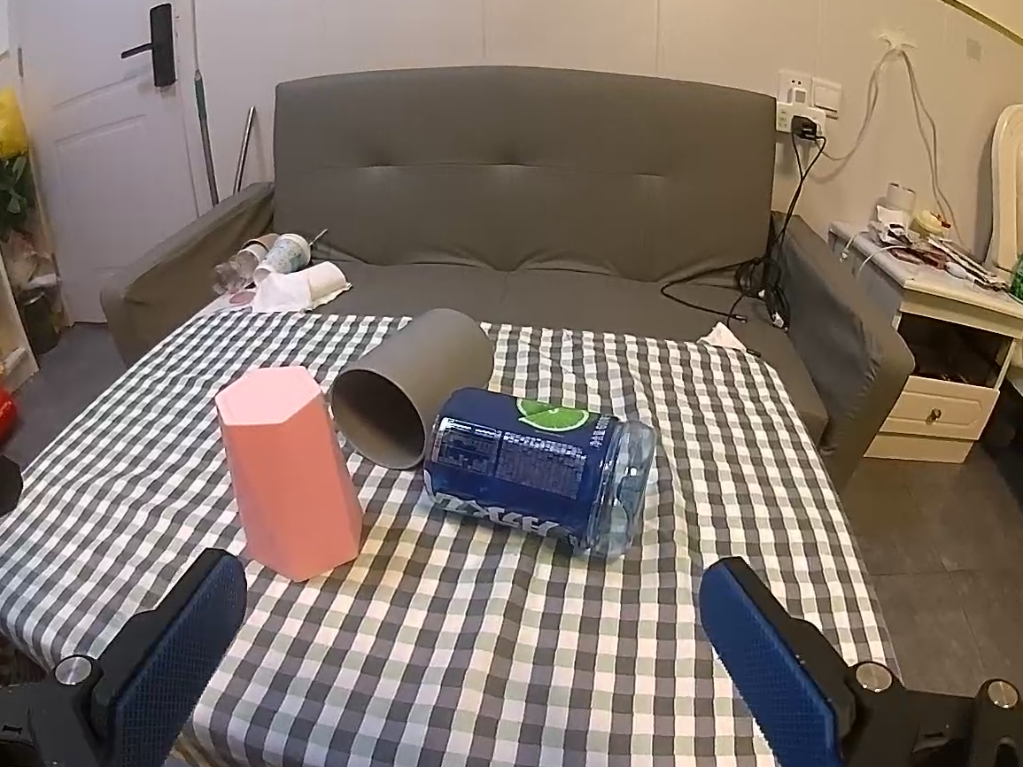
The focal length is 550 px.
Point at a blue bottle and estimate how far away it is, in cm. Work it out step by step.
Pixel: (561, 473)
Edges: (429, 445), (644, 493)
Size in pixels = sqrt((644 - 429)**2 + (493 - 445)**2) = 220 px
Physical size ~ 10.8 cm
Distance = focal length * physical size / size in pixels = 550 * 10.8 / 220 = 27.0 cm
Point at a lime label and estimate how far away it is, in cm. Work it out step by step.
Pixel: (546, 416)
Edges: (519, 411), (583, 423)
Size in pixels = sqrt((583 - 519)**2 + (423 - 411)**2) = 65 px
Physical size ~ 3.3 cm
Distance = focal length * physical size / size in pixels = 550 * 3.3 / 65 = 27.9 cm
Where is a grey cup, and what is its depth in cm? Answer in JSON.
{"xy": [419, 373], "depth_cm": 31.6}
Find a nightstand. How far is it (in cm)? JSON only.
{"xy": [945, 408], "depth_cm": 94.4}
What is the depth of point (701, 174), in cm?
102.4
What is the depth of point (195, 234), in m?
1.012
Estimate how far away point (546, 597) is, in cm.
25.9
